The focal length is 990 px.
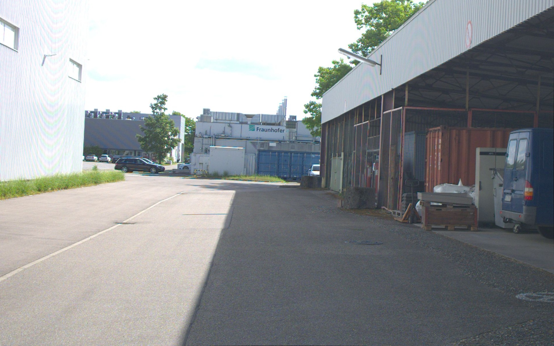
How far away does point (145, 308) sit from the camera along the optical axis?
404 inches

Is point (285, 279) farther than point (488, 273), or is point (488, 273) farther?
point (488, 273)

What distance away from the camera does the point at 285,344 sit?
846cm

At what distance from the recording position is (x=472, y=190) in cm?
2574

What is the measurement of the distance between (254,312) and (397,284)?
10.2ft

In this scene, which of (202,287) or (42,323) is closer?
(42,323)

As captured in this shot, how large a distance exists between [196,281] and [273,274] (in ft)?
4.56

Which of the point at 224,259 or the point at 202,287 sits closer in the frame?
the point at 202,287

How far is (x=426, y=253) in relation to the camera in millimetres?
17283

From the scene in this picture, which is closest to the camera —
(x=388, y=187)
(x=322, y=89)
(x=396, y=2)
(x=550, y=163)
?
(x=550, y=163)

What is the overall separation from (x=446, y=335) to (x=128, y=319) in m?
3.01

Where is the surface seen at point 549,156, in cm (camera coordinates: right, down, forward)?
(540, -26, 1945)

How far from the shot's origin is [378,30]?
68526 millimetres

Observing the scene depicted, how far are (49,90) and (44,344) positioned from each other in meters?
39.5

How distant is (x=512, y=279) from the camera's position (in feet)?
43.7

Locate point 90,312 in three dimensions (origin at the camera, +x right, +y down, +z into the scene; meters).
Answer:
(-1.88, 1.44, 10.02)

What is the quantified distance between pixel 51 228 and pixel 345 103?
31.3 m

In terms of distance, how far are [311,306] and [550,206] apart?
10.2m

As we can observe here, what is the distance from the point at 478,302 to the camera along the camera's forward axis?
11121mm

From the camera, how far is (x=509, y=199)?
21.0 meters

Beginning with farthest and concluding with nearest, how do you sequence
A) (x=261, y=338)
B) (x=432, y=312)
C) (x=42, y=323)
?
(x=432, y=312) → (x=42, y=323) → (x=261, y=338)

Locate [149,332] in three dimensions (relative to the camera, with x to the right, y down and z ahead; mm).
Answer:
(-1116, 1449, 8815)

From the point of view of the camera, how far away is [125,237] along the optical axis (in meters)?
19.5
